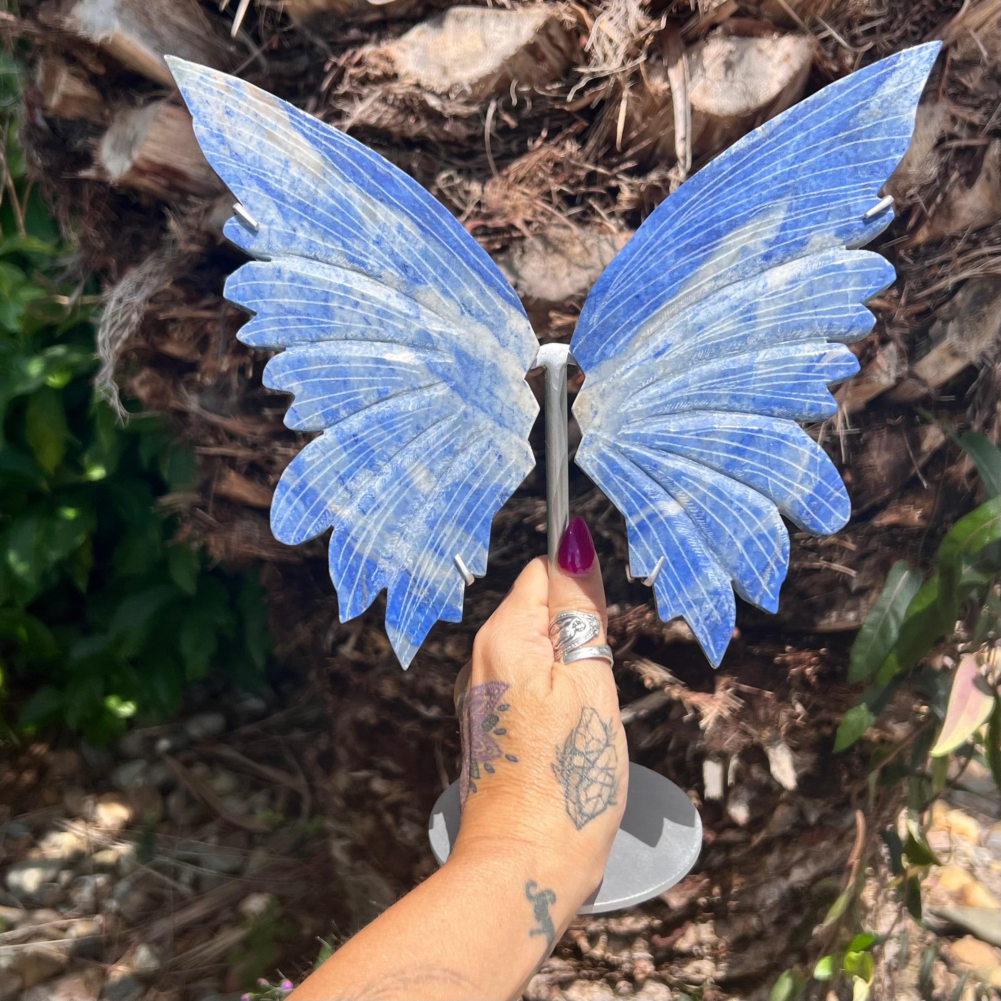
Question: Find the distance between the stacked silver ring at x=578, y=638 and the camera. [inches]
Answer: 18.5

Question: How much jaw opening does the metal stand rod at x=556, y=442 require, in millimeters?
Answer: 8

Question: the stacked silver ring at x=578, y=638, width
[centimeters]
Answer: 2.3

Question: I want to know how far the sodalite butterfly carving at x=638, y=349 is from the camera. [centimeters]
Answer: 46.7

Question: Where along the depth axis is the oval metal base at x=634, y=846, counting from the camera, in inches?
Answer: 20.3

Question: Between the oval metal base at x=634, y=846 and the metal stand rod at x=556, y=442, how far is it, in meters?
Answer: 0.182

